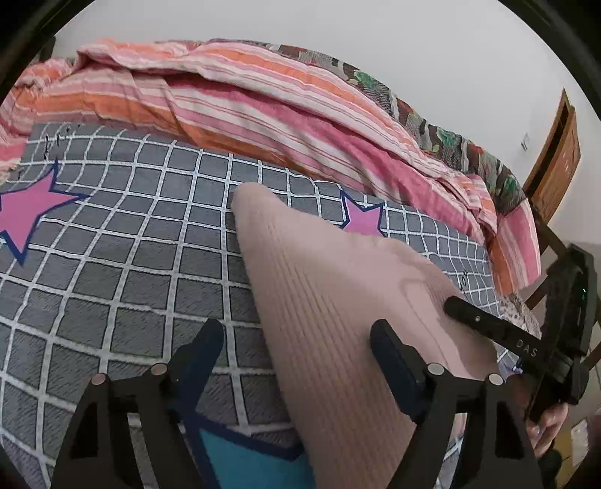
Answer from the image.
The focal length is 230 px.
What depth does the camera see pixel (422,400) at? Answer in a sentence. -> From the viewpoint of this photo, pixel (422,400) is 6.1 cm away.
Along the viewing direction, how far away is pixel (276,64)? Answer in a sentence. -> Pixel (276,64) is at a depth of 26.3 cm.
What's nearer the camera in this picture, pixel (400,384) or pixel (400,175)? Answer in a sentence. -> Of pixel (400,384) and pixel (400,175), the camera is closer to pixel (400,384).
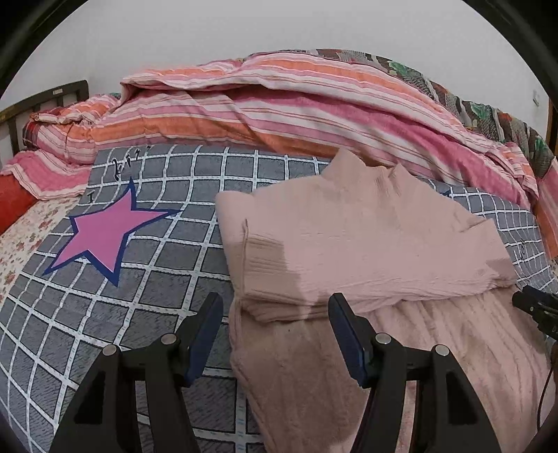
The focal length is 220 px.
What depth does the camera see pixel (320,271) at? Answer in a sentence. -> From the viewpoint of this photo, pixel (320,271) is 14.6 cm away.
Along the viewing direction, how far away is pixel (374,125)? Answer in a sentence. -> Pixel (374,125) is at a depth of 26.8 cm.
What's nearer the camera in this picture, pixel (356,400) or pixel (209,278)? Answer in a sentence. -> Of pixel (356,400) and pixel (209,278), the camera is closer to pixel (356,400).
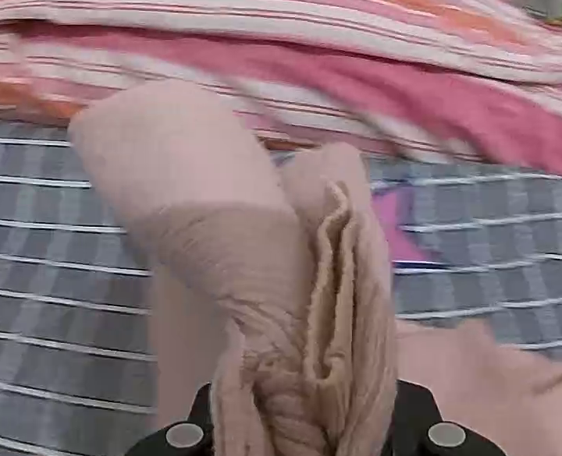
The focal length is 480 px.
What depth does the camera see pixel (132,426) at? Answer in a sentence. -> From the viewpoint of this photo, pixel (132,426) is 24.0 cm away.
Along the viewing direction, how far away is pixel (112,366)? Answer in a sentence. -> Pixel (112,366) is at a depth of 27.3 cm.
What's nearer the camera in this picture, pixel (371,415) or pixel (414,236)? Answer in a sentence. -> Of pixel (371,415) and pixel (414,236), the camera is closer to pixel (371,415).
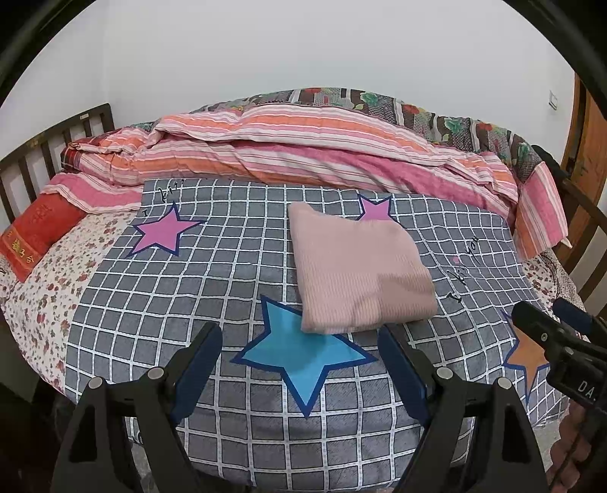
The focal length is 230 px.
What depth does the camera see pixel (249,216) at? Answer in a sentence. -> From the viewpoint of this photo, pixel (249,216) is 49.4 cm away.
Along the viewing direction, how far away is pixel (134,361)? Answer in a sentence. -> Pixel (134,361) is at a depth of 23.2 cm.
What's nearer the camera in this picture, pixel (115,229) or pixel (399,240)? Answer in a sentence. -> Of pixel (115,229) and pixel (399,240), the camera is closer to pixel (399,240).
